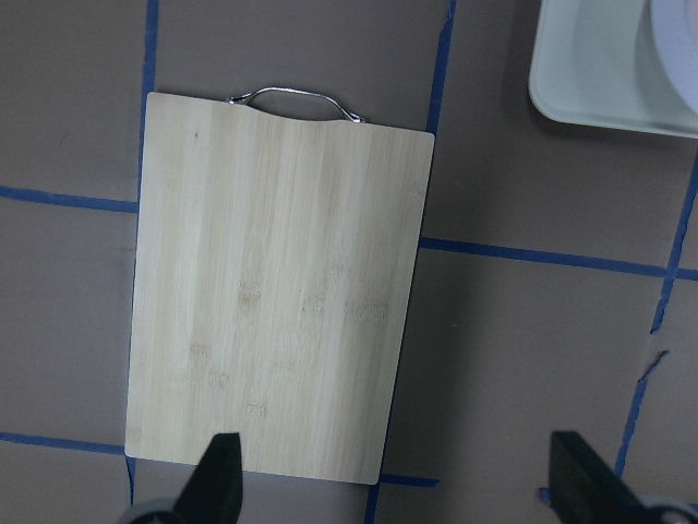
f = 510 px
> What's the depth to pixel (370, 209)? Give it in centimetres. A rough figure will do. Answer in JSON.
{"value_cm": 44}
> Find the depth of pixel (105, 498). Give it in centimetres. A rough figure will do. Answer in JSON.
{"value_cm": 50}
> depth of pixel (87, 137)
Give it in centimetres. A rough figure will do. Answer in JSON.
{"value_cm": 43}
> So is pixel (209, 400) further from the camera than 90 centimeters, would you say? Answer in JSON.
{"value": false}
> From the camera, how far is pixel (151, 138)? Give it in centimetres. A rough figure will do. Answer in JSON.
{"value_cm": 42}
